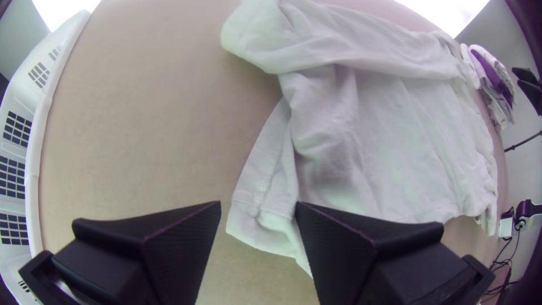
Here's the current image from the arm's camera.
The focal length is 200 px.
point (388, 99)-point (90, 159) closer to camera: point (90, 159)
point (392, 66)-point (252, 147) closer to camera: point (252, 147)
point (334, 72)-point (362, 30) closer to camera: point (334, 72)
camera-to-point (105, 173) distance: 12.6 cm
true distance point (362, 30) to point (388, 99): 10.3 cm
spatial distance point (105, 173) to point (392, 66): 31.4 cm
